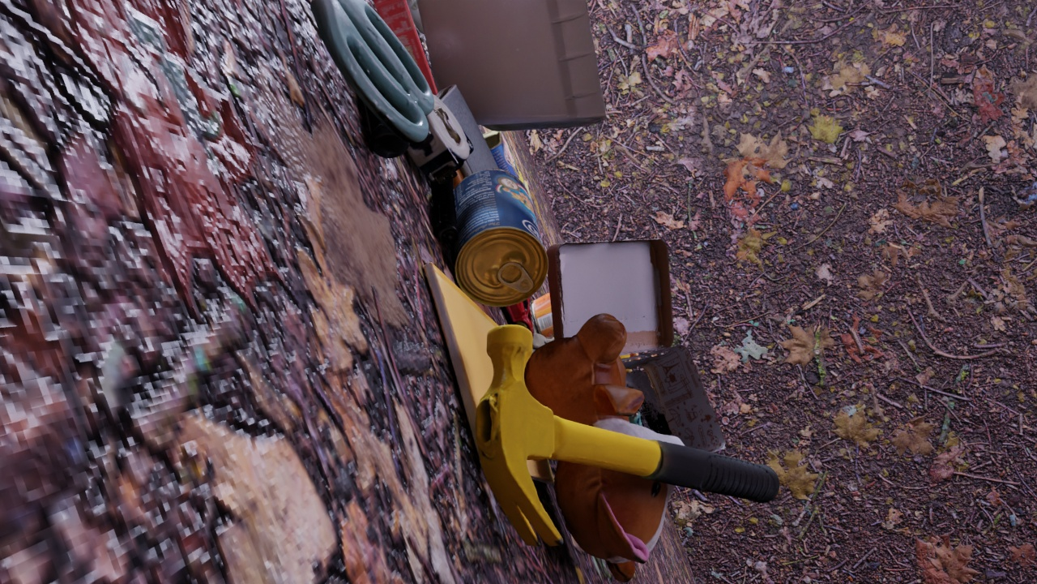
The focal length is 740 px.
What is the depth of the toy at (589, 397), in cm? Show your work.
Endpoints: (560, 337), (629, 580)
Actual size ≈ 20.8 cm
Size in the image = √((629 - 560)² + (580 - 337)²) = 253 px
Distance from the camera = focal length · actual size / size in the image = 740 · 20.8 / 253 = 60.8 cm
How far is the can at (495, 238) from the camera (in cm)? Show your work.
Endpoints: (499, 169), (499, 307)
Actual size ≈ 11.8 cm
Size in the image = 307 - 169 = 138 px
Distance from the camera = focal length · actual size / size in the image = 740 · 11.8 / 138 = 63.3 cm
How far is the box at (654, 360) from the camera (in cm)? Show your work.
Endpoints: (633, 240), (695, 448)
Actual size ≈ 24.0 cm
Size in the image = √((695 - 633)² + (448 - 240)²) = 217 px
Distance from the camera = focal length · actual size / size in the image = 740 · 24.0 / 217 = 81.8 cm
